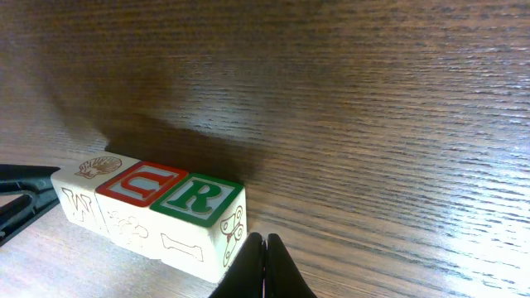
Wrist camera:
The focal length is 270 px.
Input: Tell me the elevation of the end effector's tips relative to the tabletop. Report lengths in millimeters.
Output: 26 mm
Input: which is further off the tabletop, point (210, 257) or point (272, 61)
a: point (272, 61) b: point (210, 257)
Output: b: point (210, 257)
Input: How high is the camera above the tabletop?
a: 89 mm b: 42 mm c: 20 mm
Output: a: 89 mm
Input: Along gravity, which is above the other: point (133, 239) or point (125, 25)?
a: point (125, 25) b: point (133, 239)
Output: b: point (133, 239)
